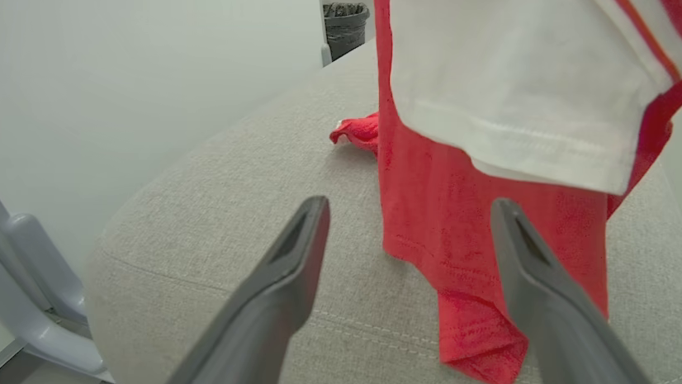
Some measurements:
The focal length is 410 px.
- How far away from the viewer does the striped garment at <513, 70> sit in cm? Return JSON.
- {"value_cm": 13.4}
- How far away from the viewer does pixel <300, 191> sit in cm? Return JSON.
- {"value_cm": 36.7}
- How far away from the viewer does pixel <670, 272> sit in cm? Return JSON.
- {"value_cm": 25.4}
- How far away from the viewer does the seat at <200, 234> sit in cm? Return JSON.
- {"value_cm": 35.6}
- How far away from the viewer does pixel <547, 291> sit in cm? Return JSON.
- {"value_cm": 7.3}
